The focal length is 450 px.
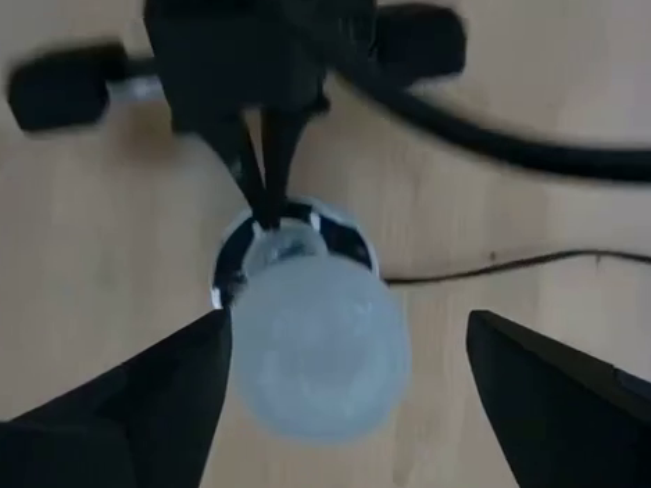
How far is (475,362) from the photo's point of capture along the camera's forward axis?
0.10 meters

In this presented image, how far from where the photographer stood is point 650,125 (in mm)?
295

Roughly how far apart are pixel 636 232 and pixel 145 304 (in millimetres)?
322

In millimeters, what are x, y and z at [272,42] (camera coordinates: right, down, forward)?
(-16, -59, 130)

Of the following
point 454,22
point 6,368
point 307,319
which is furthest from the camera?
point 6,368

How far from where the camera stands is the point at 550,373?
7.6 centimetres

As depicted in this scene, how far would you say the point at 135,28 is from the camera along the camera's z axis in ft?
0.83

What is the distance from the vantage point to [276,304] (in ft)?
0.44

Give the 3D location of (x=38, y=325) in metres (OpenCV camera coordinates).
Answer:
(-0.174, 0.049, 0.261)

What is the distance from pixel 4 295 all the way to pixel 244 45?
0.23 m

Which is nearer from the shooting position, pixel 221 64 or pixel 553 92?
pixel 221 64

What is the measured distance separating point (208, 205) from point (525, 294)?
0.696 feet

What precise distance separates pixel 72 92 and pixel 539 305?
293 mm

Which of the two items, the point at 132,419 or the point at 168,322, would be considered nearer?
the point at 132,419

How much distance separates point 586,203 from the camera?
29.9 cm

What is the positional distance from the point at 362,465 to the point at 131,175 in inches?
9.34

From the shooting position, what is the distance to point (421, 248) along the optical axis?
0.950 feet

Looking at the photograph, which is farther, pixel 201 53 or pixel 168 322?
pixel 168 322

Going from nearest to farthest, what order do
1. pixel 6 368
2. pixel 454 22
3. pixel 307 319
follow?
pixel 307 319 → pixel 454 22 → pixel 6 368

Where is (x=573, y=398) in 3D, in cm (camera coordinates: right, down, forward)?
(3.8, 2.4, 7.1)

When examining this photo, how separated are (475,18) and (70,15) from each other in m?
0.24

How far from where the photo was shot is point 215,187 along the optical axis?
267 millimetres

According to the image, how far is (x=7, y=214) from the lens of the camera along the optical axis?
0.831 ft
